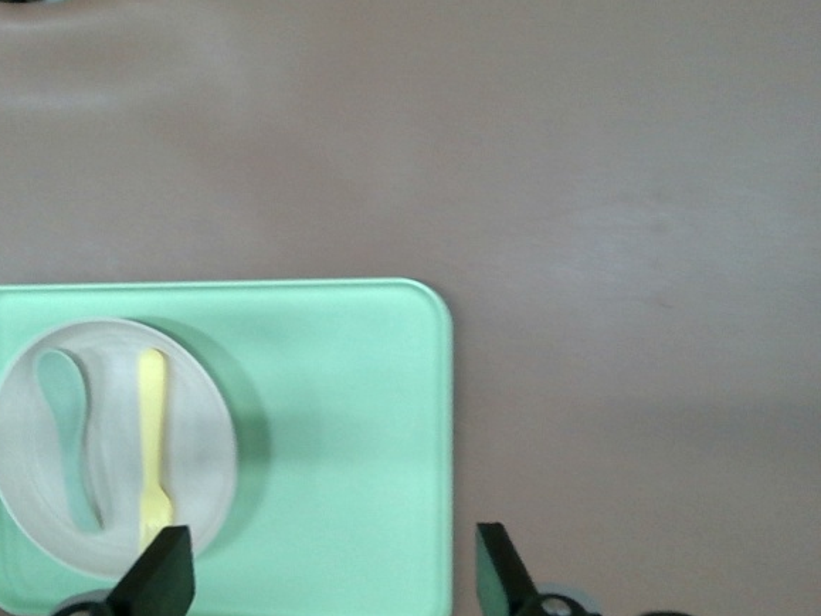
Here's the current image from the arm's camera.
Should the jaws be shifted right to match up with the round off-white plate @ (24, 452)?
no
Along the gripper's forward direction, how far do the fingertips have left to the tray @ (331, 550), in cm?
22.9 cm
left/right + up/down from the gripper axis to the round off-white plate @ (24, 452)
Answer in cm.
25.5 cm left, then 5.6 cm down
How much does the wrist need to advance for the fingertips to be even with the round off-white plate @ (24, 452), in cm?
25.5 cm
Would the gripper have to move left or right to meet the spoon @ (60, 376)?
left
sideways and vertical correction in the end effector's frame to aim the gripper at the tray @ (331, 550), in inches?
0.6 in left, then 4.8 in down
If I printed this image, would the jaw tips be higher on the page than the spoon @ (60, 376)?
no
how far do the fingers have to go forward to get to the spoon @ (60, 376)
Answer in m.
0.245 m
